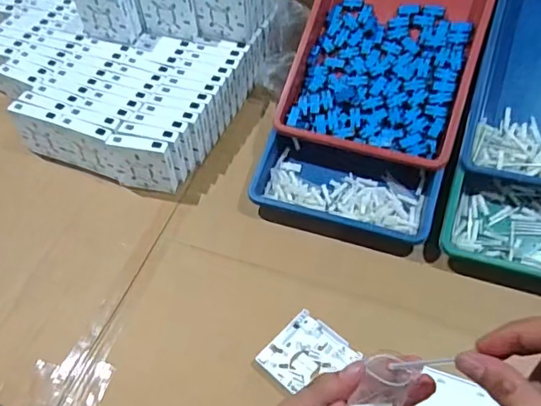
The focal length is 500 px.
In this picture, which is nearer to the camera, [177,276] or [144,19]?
[177,276]

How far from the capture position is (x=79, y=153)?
0.741 metres

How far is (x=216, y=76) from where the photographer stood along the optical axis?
2.485 feet

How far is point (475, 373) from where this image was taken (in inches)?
11.30

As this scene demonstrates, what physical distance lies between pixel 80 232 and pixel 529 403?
0.601 metres

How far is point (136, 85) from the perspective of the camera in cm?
75.0

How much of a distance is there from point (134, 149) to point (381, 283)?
37.3 centimetres

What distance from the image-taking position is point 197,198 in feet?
2.383

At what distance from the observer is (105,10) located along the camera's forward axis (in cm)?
77.6

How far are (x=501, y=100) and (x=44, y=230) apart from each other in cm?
65.3

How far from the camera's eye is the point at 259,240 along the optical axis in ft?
2.242

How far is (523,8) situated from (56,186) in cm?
71.6

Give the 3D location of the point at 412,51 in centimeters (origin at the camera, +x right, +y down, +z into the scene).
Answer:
(19.6, -20.9, 72.8)

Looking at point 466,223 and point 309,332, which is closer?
point 309,332

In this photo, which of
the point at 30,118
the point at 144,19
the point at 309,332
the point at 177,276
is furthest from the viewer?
the point at 144,19

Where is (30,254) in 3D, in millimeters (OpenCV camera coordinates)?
(-332, 71, 674)

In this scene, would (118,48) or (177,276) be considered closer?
(177,276)

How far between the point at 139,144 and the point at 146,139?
0.040 ft

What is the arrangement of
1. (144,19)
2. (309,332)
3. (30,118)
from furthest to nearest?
(144,19)
(30,118)
(309,332)

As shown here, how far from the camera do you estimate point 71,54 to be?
0.807m

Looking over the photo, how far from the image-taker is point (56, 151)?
29.93 inches

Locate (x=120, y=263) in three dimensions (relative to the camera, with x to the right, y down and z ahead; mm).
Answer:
(-202, 81, 662)

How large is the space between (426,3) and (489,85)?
0.157 meters
